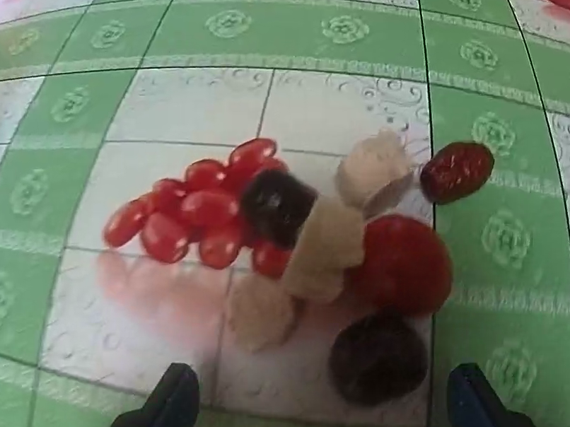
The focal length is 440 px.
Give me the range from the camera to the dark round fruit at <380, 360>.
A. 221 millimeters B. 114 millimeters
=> B
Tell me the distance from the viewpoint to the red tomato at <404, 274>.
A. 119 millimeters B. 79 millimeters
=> A
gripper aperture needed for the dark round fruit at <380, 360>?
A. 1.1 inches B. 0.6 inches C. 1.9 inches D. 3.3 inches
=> A
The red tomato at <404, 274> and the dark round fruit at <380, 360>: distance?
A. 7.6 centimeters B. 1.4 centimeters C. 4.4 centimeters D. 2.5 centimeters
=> D
